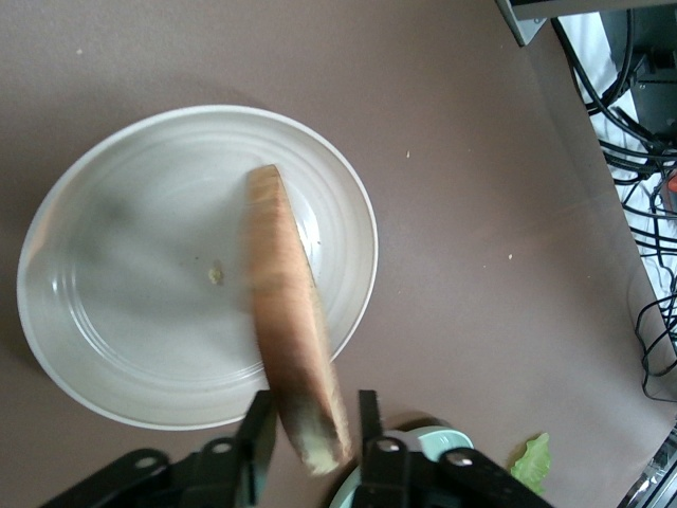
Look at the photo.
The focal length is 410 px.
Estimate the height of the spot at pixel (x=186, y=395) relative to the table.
It's 1.6 cm up.
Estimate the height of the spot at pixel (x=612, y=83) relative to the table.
It's 0.0 cm up.
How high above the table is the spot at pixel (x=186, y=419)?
It's 2.1 cm up.
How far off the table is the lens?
It's 24.2 cm up.
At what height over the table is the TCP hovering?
I'd estimate 13.0 cm.
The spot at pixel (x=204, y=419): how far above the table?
Its height is 2.1 cm.
